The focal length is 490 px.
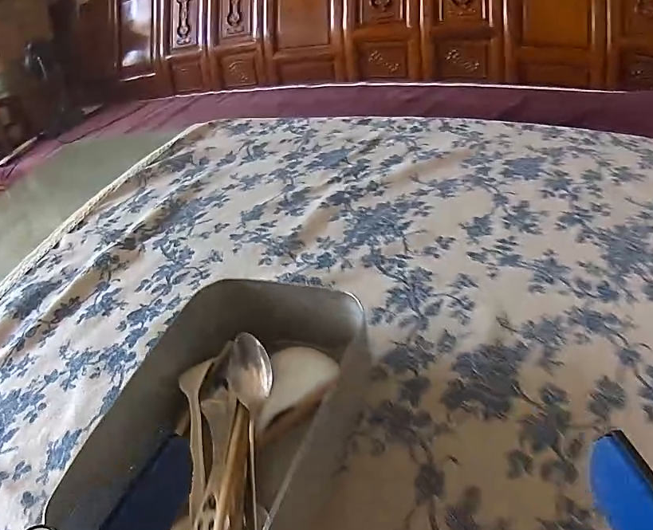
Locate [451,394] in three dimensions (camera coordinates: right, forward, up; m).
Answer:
(0.076, 0.287, -0.079)

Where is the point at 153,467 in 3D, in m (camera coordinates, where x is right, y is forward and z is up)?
(-0.040, 0.098, -0.044)

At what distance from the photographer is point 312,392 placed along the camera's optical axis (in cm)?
28.7

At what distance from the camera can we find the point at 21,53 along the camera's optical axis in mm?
1565

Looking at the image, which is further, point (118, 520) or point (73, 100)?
point (73, 100)

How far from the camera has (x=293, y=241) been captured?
45.7cm

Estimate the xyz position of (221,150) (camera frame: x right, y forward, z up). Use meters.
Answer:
(-0.152, 0.681, 0.164)

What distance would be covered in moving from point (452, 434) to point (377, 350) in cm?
8.5

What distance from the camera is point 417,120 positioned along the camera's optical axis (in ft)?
2.184

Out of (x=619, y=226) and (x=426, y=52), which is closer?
(x=619, y=226)

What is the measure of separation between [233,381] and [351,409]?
0.077 metres

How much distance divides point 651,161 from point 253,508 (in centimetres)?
56.5

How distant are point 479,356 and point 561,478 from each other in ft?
0.336

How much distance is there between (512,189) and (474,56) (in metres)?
0.860

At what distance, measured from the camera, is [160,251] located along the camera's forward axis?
0.491m

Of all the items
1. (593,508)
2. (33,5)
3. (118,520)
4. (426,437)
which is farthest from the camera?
(33,5)

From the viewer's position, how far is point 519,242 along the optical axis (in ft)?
1.314

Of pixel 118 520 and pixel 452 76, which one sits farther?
pixel 452 76

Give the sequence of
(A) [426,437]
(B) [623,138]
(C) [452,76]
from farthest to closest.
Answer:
(C) [452,76] → (B) [623,138] → (A) [426,437]

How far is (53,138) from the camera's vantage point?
1532mm

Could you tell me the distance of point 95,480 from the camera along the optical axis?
0.769 feet

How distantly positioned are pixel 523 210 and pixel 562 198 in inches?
2.08

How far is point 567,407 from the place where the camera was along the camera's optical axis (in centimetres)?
26.1
